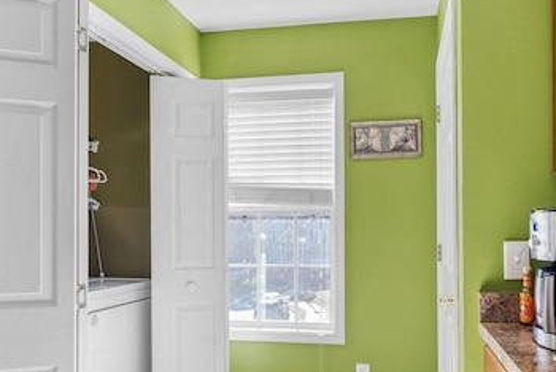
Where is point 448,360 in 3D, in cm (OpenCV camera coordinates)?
(82, 83, 208)

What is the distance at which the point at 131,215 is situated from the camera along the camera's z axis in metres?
3.23

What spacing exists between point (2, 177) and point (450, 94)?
1.70m

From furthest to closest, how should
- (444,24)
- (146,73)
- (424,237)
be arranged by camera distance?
(146,73) → (424,237) → (444,24)

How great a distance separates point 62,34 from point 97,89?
1.68m

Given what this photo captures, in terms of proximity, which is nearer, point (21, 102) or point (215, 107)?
point (21, 102)

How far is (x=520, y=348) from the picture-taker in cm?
119

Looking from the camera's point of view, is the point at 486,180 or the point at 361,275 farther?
the point at 361,275

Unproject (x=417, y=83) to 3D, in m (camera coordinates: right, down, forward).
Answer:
(0.86, -0.61, 2.86)

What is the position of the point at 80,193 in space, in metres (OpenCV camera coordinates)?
(-0.67, 0.04, 1.70)

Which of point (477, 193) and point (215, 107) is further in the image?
point (215, 107)

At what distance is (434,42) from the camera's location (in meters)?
2.88

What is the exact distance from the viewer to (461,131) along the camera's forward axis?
64.9 inches

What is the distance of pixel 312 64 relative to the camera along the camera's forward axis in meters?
3.05

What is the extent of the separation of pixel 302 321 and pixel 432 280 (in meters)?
0.88

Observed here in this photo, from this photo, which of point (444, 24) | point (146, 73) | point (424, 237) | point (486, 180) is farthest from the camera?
point (146, 73)

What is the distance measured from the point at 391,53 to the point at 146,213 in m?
1.88

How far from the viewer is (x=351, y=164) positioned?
291cm

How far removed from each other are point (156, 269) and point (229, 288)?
53 cm

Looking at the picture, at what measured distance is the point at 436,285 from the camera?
2.70 metres

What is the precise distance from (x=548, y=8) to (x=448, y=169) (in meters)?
0.72

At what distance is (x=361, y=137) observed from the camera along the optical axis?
2.90m

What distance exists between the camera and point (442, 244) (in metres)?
2.38
